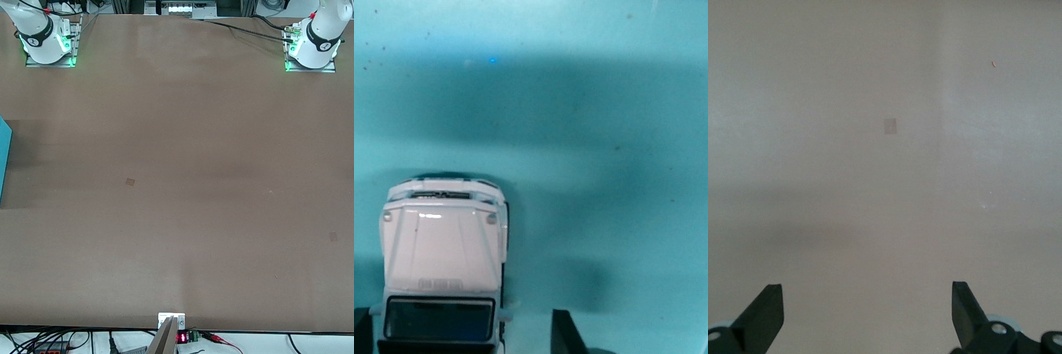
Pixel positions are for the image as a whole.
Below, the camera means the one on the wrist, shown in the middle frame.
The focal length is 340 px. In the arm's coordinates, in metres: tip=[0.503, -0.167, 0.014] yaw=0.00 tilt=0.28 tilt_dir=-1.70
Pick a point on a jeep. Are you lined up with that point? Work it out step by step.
Jeep: pixel (442, 249)
Going straight down, the gripper lands at: (464, 322)
Gap right in the picture ≈ -0.005 m
Gap up in the picture ≈ 0.053 m
Picture right, in the arm's axes = (cos(yaw), sin(yaw)) = (cos(0.00), sin(0.00)) = (1.000, 0.000)
Picture up, in the arm's axes = (-sin(yaw), cos(yaw)) = (0.000, 1.000)
Move = gap right · picture right + gap up · picture up = -0.005 · (1.000, 0.000) + 0.053 · (0.000, 1.000) = (-0.005, 0.053) m
Goal = tip + move = (0.503, -0.167) + (-0.005, 0.053) = (0.498, -0.114) m
Length of the move = √((-0.005)² + 0.053²) = 0.053 m
Lined up (within 0.02 m)? 0.053 ≥ 0.02, so no
